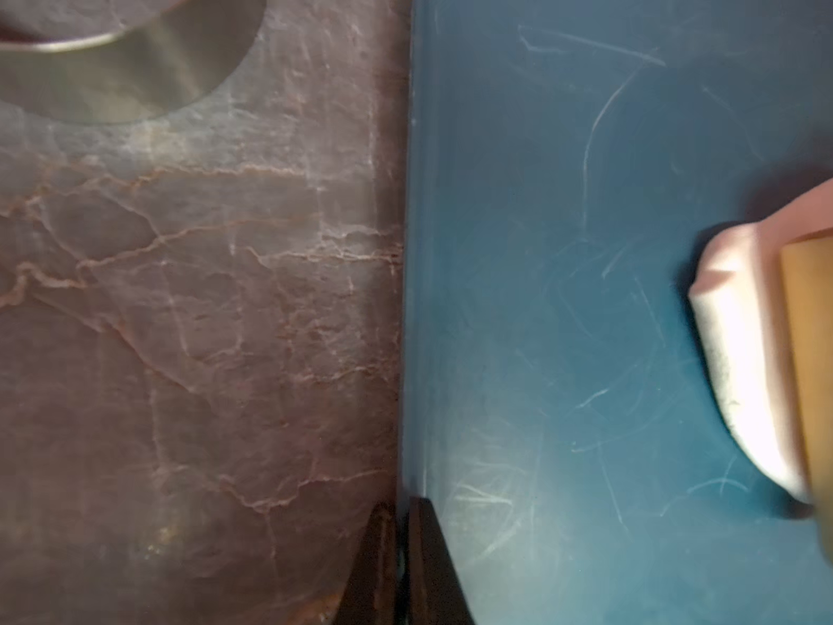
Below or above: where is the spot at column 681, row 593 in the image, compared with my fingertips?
below
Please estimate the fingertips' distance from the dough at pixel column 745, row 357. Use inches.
4.3 in
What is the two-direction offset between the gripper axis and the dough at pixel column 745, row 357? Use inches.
right: 4.0 in, up: 1.2 in
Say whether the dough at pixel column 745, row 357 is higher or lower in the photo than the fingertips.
higher
